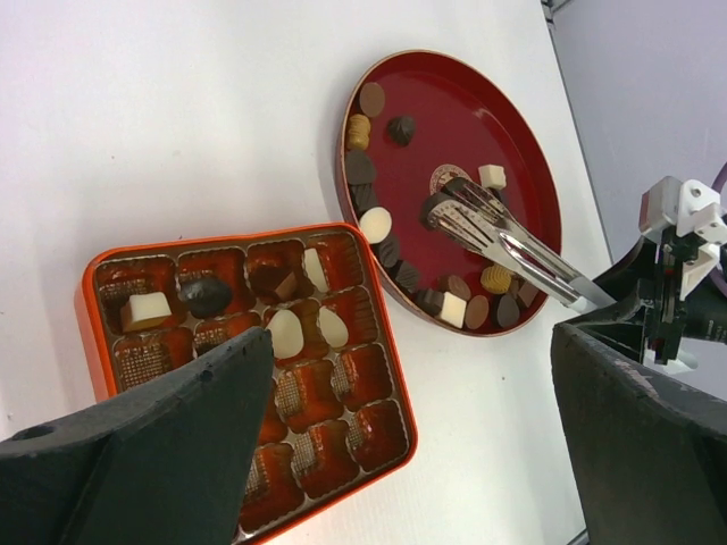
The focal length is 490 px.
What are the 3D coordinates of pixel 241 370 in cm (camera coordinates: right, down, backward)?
(-2.9, 2.4, -12.4)

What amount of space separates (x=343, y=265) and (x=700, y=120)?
1.884 feet

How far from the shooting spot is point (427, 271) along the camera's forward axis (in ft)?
1.53

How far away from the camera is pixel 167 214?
0.36 meters

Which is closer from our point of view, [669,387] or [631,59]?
[669,387]

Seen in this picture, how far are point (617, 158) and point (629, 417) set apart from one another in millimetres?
752

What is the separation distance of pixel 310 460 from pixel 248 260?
141mm

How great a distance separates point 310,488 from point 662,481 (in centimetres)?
28.3

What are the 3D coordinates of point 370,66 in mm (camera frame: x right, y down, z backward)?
(8, -205, -490)

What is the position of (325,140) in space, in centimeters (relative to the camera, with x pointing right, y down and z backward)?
(-3.3, -11.8, -44.3)

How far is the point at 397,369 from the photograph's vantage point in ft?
1.21

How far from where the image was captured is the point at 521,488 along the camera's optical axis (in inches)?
18.95

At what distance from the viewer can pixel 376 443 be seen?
1.168 feet

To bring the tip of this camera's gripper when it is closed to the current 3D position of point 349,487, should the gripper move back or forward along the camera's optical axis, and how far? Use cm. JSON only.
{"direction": "forward", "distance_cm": 18.3}

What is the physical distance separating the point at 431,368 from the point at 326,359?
0.13 m

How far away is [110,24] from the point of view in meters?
0.36

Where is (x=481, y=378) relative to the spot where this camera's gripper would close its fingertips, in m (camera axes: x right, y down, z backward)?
(0.104, 0.087, -0.333)

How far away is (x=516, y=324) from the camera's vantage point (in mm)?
492

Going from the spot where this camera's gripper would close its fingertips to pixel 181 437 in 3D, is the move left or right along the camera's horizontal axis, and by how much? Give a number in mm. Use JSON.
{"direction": "left", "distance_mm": 47}

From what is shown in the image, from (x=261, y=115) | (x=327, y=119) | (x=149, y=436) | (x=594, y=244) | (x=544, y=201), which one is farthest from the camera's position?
(x=594, y=244)

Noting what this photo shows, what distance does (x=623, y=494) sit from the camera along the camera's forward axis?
0.299 ft

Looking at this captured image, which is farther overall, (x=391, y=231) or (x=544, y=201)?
(x=544, y=201)

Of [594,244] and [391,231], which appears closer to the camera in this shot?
[391,231]

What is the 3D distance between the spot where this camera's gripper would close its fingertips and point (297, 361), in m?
0.22

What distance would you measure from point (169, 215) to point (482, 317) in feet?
0.94

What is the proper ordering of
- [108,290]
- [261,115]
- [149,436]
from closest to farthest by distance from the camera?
1. [149,436]
2. [108,290]
3. [261,115]

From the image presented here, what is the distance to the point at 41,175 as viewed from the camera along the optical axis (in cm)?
32.2
